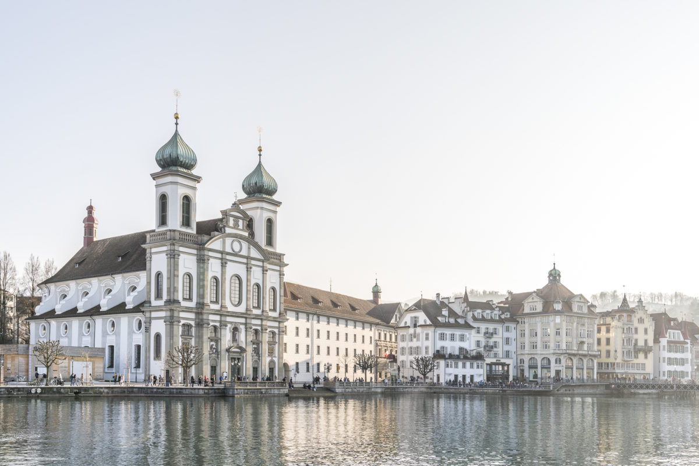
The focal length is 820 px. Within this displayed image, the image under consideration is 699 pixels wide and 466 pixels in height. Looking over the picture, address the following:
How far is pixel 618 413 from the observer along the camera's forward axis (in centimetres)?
6038

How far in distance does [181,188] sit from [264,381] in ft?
67.4

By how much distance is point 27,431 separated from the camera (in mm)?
37188

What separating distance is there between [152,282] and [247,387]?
1564 centimetres

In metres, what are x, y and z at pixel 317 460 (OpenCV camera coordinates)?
(-1.23, 8.63, 31.14)

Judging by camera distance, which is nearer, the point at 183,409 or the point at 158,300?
the point at 183,409

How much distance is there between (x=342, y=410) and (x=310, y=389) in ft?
68.3

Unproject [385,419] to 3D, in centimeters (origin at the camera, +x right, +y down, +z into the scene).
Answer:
(216, 1121, 4944)

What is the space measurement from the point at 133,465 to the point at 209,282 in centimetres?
5143

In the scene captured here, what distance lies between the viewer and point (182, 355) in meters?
71.2

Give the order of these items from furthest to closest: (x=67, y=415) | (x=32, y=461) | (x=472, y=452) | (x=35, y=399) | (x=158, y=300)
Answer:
(x=158, y=300)
(x=35, y=399)
(x=67, y=415)
(x=472, y=452)
(x=32, y=461)

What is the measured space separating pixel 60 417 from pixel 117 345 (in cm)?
3543

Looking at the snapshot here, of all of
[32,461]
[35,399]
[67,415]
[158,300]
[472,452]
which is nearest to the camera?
[32,461]

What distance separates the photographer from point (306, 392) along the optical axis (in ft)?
243

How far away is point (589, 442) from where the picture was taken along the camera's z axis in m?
39.0

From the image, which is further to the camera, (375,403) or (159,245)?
(159,245)

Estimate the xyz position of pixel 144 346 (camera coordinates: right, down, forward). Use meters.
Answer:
(-18.90, 10.46, 75.75)

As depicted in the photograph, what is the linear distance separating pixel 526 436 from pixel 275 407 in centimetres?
2072

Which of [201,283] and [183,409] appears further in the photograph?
[201,283]

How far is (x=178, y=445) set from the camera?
112ft

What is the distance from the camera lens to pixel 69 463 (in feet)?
95.6

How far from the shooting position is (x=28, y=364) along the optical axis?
254ft

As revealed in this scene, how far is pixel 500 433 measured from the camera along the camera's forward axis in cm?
4225
